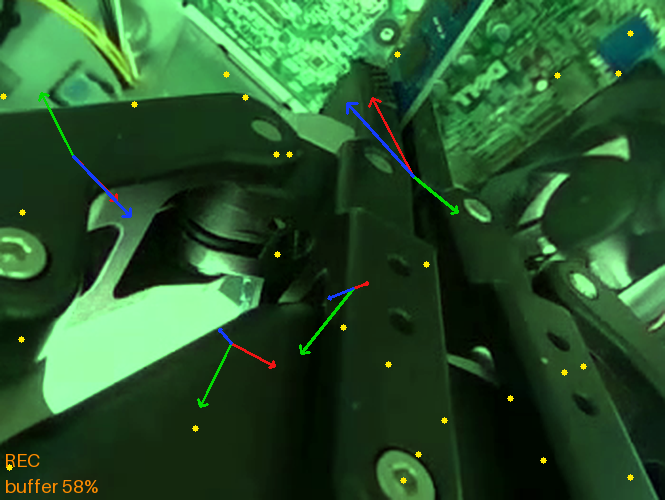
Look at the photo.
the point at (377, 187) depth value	4.7 in
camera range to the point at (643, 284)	8.3 in
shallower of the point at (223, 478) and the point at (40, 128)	the point at (223, 478)
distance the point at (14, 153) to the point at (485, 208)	3.1 in
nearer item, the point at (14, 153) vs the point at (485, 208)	the point at (14, 153)
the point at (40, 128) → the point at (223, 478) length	1.9 in
